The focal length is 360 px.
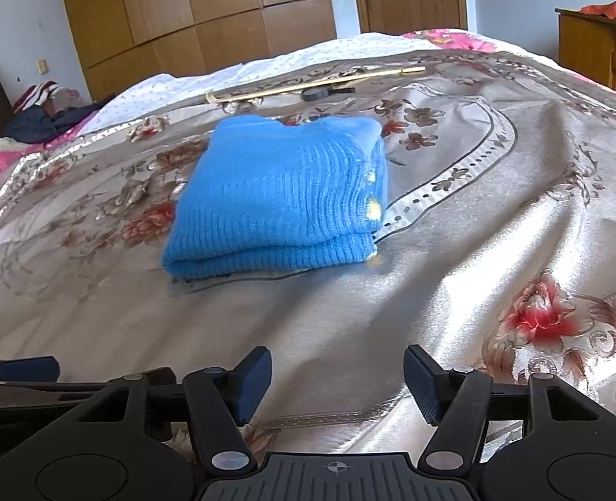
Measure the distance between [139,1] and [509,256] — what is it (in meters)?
2.456

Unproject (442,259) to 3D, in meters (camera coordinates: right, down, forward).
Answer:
(0.089, 0.006, 0.232)

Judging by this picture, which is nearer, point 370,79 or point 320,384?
point 320,384

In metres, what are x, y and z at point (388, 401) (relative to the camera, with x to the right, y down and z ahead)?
(0.038, 0.072, 0.161)

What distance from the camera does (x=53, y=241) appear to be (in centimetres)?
37.7

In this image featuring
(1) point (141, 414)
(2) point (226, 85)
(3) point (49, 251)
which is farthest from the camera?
(2) point (226, 85)

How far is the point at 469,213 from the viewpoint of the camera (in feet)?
0.836

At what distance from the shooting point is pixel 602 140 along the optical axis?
316 mm

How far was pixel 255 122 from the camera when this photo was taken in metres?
0.416

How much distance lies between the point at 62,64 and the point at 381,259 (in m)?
2.437

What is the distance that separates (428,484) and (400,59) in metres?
0.855

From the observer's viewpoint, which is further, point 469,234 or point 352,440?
point 469,234

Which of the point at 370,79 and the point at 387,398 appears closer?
the point at 387,398

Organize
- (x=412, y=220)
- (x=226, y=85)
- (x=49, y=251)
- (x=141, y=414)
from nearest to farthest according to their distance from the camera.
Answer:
(x=141, y=414) < (x=412, y=220) < (x=49, y=251) < (x=226, y=85)

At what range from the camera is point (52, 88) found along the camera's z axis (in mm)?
1339

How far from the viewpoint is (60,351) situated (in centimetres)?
22.6

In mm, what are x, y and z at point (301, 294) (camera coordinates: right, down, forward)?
(-5, 29, 238)

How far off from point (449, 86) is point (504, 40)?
7.758ft

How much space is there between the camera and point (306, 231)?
0.249 m

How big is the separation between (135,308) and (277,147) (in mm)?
186

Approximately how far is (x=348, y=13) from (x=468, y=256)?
276.2 cm

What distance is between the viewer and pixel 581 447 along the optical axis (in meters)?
0.046

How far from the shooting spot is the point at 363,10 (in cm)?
231.2
